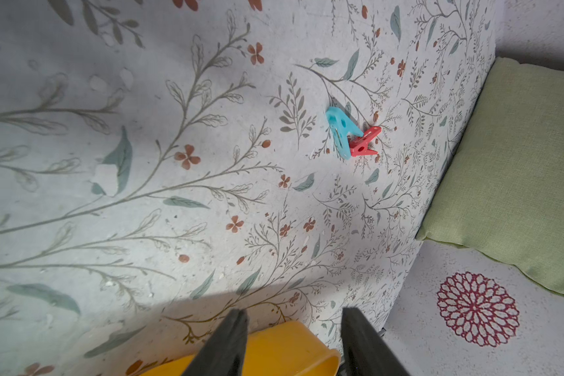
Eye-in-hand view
- gripper translation to the box seen at (327,354): right by 2.9 cm, down by 15.8 cm and forward by 7.4 cm
